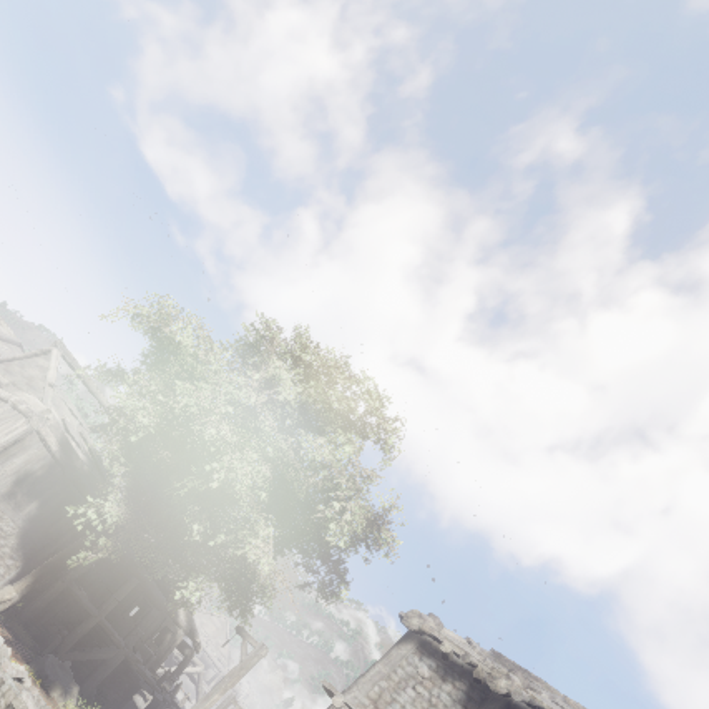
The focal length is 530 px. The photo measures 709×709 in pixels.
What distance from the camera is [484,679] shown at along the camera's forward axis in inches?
506

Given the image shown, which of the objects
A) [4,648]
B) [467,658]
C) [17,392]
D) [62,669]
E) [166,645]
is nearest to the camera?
[4,648]

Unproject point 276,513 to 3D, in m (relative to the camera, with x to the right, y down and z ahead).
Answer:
(-2.57, 5.23, 16.52)

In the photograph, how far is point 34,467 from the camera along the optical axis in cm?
1865

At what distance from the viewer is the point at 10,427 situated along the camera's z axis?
58.6ft

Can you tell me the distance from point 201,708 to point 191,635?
13.7 m

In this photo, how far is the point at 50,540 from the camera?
1952 centimetres

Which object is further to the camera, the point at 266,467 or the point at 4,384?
the point at 4,384

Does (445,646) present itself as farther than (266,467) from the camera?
No

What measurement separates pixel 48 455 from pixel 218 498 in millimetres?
10701

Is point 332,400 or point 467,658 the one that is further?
point 332,400

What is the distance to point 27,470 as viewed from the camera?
1846 cm

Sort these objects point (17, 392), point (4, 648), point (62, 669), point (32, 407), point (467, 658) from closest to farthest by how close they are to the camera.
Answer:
point (4, 648) < point (467, 658) < point (62, 669) < point (32, 407) < point (17, 392)

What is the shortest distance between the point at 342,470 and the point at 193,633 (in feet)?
59.9

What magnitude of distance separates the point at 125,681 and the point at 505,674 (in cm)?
2008

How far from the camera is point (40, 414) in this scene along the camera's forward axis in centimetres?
1863

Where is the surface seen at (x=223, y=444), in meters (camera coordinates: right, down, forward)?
(-2.70, 1.88, 10.42)

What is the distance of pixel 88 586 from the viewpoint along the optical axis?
21.0 m

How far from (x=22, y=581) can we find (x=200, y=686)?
103ft

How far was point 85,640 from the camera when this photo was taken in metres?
19.5

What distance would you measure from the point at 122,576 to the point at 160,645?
508 centimetres

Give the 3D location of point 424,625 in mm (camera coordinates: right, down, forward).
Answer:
(1797, 7272, 13723)

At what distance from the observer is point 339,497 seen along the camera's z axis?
45.8 ft
